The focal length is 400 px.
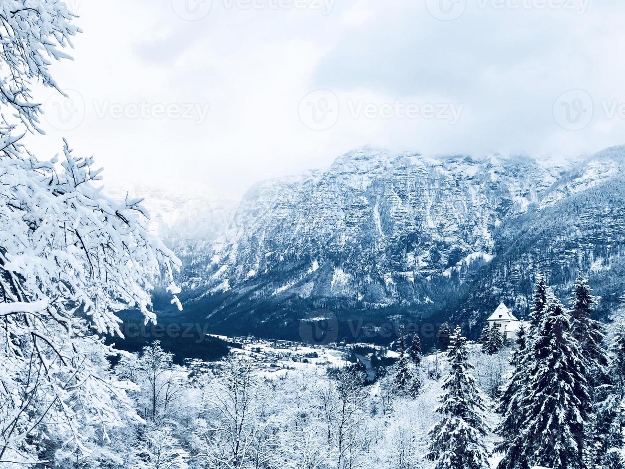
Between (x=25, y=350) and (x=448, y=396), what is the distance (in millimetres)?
23758

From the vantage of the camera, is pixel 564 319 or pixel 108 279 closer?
pixel 108 279

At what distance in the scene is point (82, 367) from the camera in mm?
3385

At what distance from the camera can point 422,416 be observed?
42.8 metres

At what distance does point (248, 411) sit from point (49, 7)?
58.2 ft

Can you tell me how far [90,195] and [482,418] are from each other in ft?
84.9

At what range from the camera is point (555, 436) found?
57.4 feet

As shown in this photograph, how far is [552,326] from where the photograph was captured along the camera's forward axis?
18.5 m

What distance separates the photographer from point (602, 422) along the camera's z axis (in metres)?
21.5

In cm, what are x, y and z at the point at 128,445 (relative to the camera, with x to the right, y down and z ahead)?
(-1015, 1161, 2178)

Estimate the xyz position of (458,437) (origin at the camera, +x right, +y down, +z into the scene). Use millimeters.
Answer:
(8212, 11365, 22172)

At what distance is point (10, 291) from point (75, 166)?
1.26 m

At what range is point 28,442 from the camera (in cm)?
961

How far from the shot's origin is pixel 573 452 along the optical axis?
17.2 metres

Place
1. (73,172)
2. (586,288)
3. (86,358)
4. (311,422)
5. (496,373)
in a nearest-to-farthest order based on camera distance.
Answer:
(73,172) < (86,358) < (586,288) < (311,422) < (496,373)

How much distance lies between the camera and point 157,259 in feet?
10.4

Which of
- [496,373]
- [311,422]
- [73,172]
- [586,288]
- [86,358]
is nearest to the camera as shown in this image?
[73,172]

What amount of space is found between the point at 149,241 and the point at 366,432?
36.4 metres

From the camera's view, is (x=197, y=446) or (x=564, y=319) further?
(x=197, y=446)

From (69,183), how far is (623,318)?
29441 mm

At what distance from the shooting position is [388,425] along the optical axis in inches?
1871

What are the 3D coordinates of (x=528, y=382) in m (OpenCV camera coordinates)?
(10.65, 7.31, 19.52)

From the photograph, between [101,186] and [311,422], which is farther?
[311,422]
